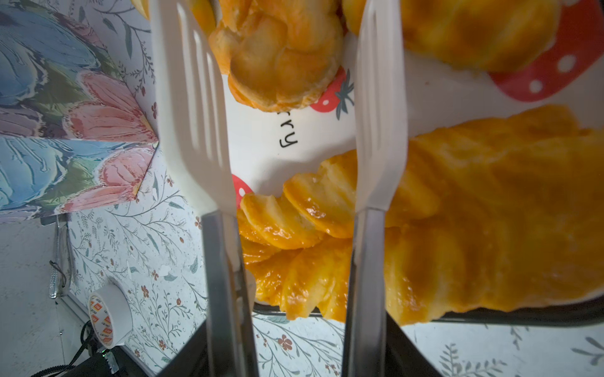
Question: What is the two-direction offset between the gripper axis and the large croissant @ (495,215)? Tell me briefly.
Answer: It's 8.2 cm to the right and 3.7 cm up.

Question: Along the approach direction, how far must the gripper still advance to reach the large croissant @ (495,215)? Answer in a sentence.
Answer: The approach depth from the fingertips to the large croissant @ (495,215) is about 0.9 cm.

